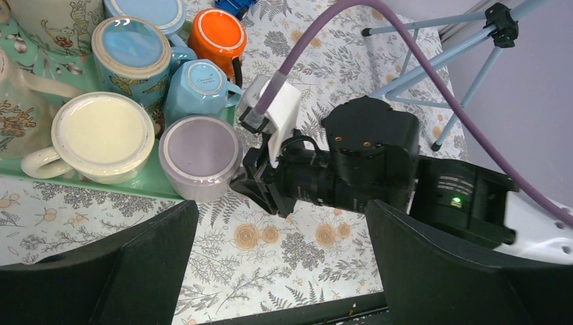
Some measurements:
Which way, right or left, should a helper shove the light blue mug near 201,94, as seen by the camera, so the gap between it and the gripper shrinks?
Right.
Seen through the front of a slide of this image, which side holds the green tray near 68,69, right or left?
Left.
